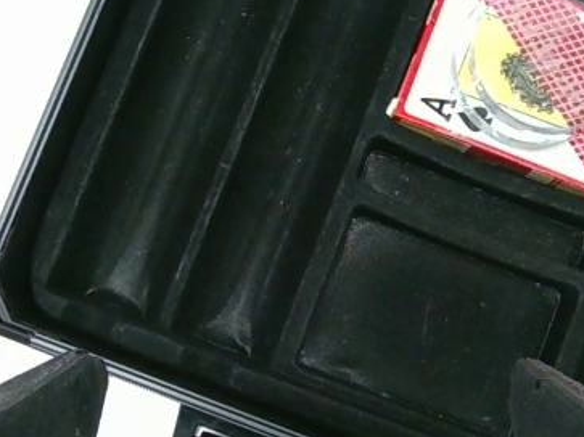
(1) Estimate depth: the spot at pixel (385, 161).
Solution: Around 284 mm.
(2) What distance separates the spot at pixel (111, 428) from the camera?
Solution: Around 283 mm.
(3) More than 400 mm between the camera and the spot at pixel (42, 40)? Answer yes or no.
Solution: No.
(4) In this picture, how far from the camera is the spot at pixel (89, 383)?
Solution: Around 141 mm.
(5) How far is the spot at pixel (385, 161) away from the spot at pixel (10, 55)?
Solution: Around 164 mm.
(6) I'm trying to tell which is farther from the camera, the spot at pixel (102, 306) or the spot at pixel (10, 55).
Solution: The spot at pixel (10, 55).
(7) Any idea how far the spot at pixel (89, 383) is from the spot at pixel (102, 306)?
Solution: Around 127 mm.
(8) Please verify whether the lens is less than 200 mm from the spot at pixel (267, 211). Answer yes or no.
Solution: No.
